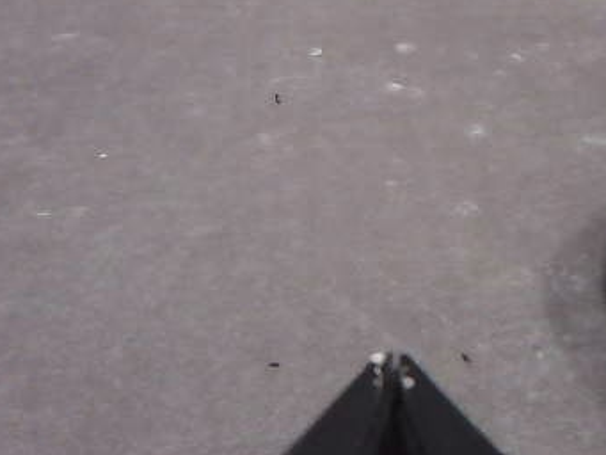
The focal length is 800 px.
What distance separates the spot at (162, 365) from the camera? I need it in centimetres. Approximately 31.4 cm
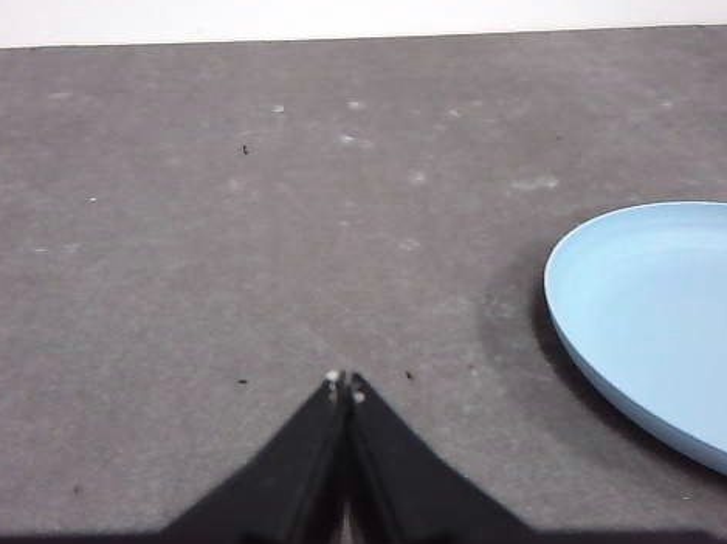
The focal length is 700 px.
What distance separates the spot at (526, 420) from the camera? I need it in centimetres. Approximately 29.2 cm
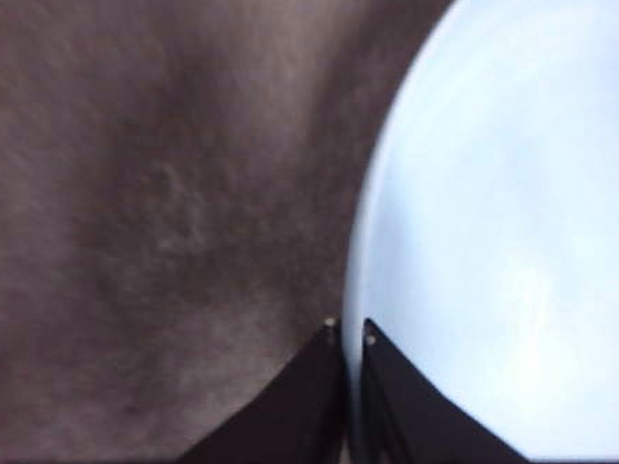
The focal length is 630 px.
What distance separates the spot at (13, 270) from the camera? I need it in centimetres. Approximately 15.9 cm
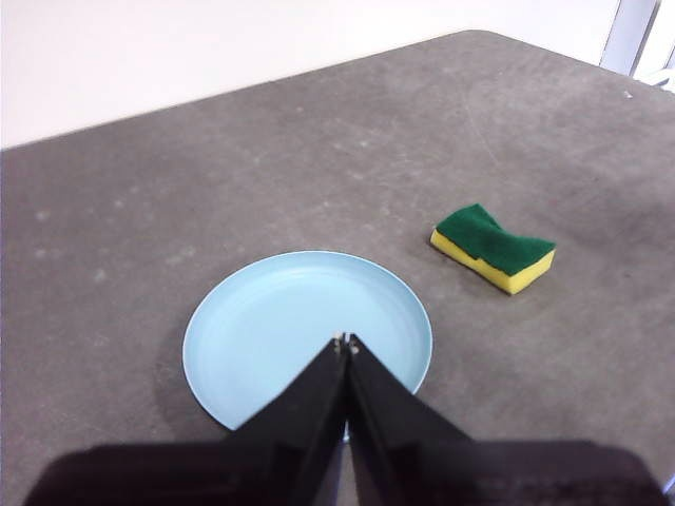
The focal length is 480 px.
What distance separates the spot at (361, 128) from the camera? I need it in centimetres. Approximately 73.2 cm
